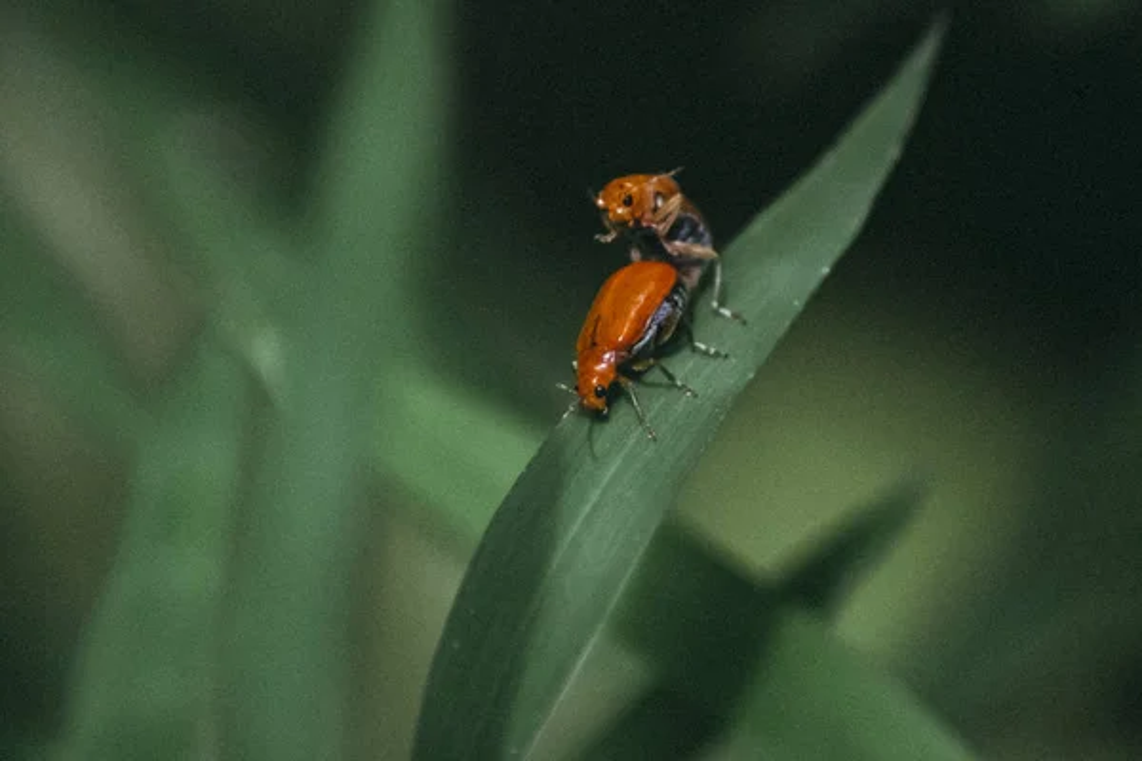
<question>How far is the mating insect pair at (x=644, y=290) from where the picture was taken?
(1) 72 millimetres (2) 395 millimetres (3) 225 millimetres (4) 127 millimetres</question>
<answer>(1)</answer>
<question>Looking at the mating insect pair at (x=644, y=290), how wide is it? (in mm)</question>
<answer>6 millimetres</answer>
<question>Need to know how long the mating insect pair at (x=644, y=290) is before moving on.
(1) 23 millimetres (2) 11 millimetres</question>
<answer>(2)</answer>
